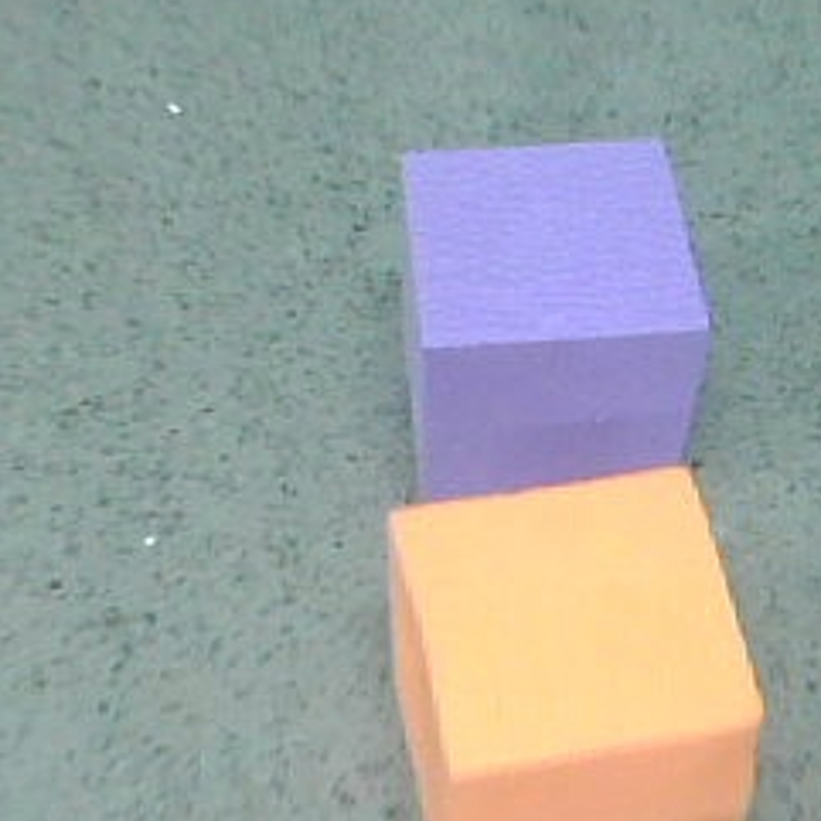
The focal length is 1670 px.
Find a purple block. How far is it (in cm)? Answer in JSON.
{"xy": [550, 291], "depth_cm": 35.6}
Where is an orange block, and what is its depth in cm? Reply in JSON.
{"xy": [574, 659], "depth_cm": 30.0}
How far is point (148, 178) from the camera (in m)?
0.464
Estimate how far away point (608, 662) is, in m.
0.300
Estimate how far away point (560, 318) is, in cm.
35.2
